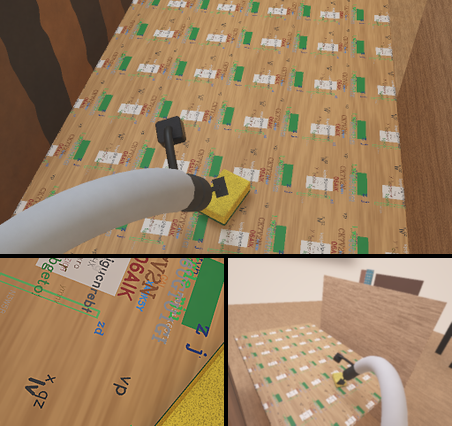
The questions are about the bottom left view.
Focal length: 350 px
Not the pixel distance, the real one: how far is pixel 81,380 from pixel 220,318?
4.1 inches

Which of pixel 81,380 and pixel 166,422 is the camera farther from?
Pixel 81,380

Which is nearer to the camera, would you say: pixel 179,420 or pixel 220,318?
Pixel 179,420

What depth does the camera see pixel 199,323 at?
9.3 inches

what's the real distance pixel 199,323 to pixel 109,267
2.9 inches

